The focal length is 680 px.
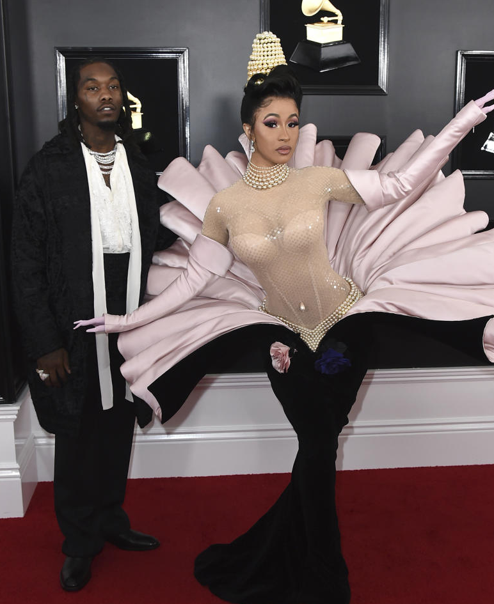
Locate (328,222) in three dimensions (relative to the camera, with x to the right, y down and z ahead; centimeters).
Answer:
(29, -28, 238)

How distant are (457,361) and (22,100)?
2302 mm

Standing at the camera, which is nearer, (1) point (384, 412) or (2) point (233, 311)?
(2) point (233, 311)

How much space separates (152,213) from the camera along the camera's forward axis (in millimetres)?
2435

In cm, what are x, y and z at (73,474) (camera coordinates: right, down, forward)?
(-63, 63, 252)

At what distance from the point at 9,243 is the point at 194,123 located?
937mm

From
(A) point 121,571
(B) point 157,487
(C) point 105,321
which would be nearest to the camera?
(C) point 105,321

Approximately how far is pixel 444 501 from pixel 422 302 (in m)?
1.35

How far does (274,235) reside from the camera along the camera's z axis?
2.12 metres

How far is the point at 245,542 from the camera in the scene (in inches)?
98.1

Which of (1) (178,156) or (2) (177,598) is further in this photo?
(1) (178,156)

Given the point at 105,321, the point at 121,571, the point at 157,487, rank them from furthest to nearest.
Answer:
the point at 157,487
the point at 121,571
the point at 105,321

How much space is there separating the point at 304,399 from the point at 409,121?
60.5 inches

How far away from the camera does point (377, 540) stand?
2707 millimetres

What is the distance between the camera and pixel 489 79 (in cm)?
300

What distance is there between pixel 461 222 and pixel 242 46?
4.28 feet

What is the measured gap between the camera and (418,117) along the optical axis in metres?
3.02

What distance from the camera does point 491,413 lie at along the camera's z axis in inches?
130

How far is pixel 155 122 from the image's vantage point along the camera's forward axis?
2944 mm

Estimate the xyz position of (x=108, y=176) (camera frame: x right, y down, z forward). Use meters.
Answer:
(-0.48, -0.44, 2.36)

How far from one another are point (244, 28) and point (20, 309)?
4.98 feet

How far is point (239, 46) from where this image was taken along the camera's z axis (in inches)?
114

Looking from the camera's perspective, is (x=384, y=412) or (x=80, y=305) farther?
(x=384, y=412)
